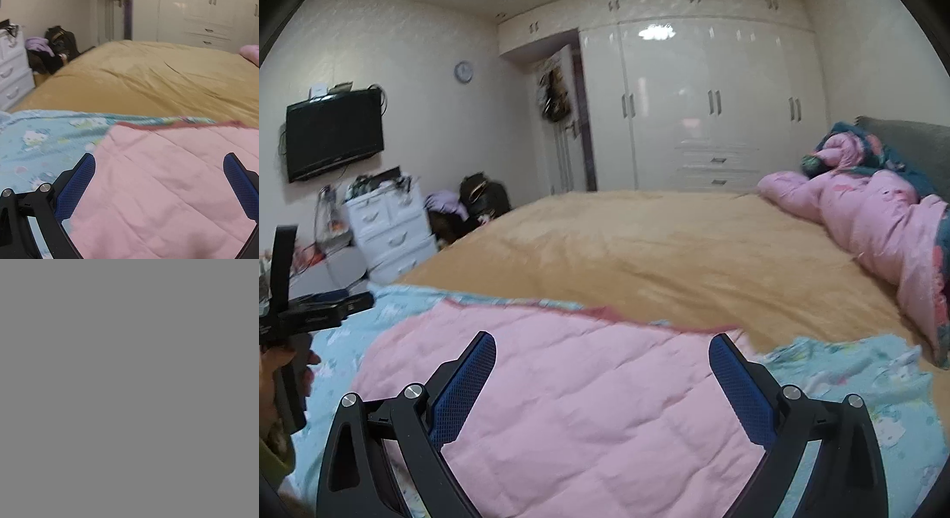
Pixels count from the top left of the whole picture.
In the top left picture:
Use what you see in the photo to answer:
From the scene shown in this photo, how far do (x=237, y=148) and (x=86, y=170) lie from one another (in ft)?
0.81

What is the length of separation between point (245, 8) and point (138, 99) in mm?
2505

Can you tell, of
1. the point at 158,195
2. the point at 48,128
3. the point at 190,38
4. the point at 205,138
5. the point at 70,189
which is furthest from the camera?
the point at 190,38

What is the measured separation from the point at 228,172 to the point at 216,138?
179 mm

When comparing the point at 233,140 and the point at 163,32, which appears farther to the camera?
the point at 163,32

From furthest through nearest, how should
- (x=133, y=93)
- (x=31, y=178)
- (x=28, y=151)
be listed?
(x=133, y=93)
(x=28, y=151)
(x=31, y=178)

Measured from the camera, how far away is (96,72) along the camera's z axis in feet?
2.43

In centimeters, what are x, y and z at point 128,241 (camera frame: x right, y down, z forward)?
(-0.8, 14.8, 17.1)

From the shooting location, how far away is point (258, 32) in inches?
59.81

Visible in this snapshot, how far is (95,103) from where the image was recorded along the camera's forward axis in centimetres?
52.9

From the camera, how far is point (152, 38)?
2114 millimetres

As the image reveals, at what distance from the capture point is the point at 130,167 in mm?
262

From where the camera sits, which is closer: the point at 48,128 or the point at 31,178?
the point at 31,178

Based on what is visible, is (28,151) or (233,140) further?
(28,151)

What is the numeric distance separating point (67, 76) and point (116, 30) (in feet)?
7.34

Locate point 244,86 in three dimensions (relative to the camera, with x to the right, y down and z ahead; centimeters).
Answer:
(58.7, -21.6, 63.1)

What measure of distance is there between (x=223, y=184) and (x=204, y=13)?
8.040ft

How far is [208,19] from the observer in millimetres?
1683

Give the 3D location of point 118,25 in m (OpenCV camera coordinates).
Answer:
(-0.270, -1.775, 2.321)

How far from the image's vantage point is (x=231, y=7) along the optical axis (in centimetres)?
143.4

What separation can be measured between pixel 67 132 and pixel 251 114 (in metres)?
0.61

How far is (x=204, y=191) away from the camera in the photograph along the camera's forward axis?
0.21 meters

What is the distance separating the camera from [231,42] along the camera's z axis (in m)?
1.80
